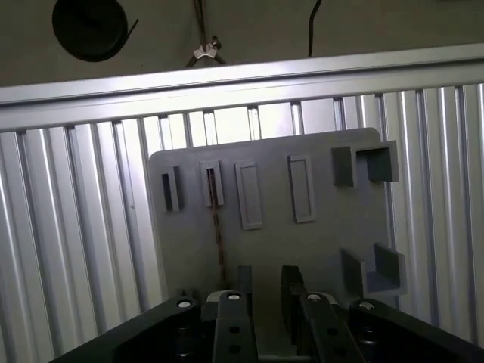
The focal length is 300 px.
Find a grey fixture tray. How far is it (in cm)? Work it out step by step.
Position in the image: (301, 204)
Endpoints: (160, 249), (386, 223)
Span in the image = sqrt((386 - 160)^2 + (249 - 223)^2) = 227 px
True span: about 20.7 cm
Distance = focal length * true span / span in the image = 300 * 20.7 / 227 = 27.4 cm
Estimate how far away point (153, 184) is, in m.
0.25
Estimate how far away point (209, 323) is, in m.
0.10
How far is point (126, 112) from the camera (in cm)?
25.6
